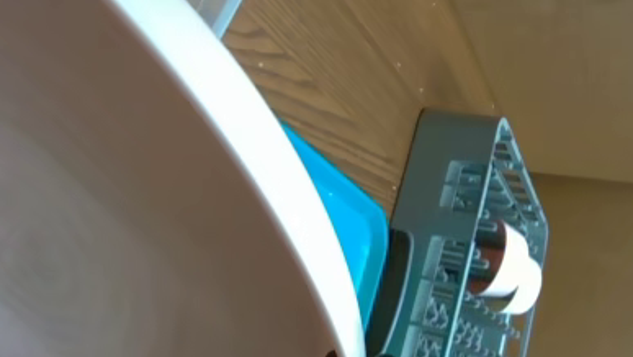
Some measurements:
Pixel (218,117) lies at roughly 7.0 cm from the camera.
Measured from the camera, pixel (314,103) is 47.4 cm away.
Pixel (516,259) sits 74.1 cm from the camera.
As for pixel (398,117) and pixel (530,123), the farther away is pixel (530,123).
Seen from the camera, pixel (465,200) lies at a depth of 60.7 cm.
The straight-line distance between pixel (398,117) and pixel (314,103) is 17.5 cm.
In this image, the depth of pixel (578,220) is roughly 118.5 cm.
